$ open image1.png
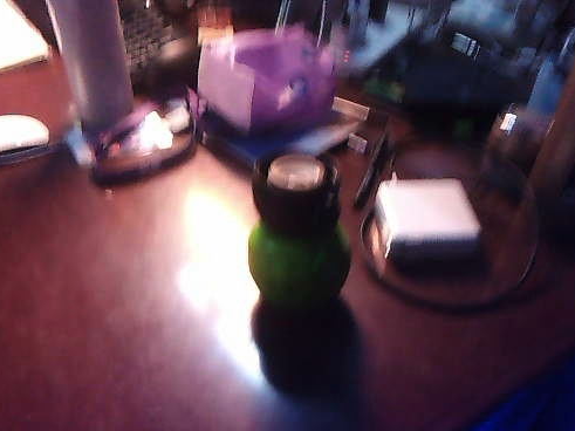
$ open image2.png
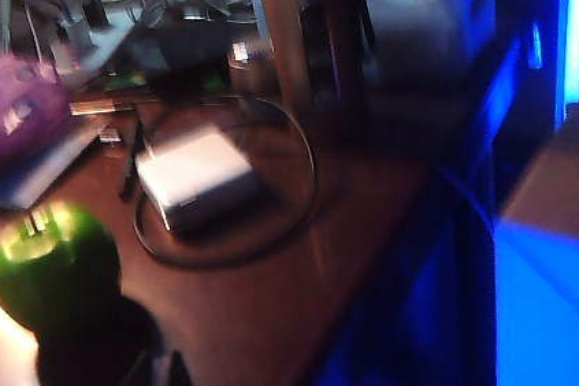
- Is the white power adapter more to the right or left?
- Left.
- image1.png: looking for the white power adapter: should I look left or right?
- Right.
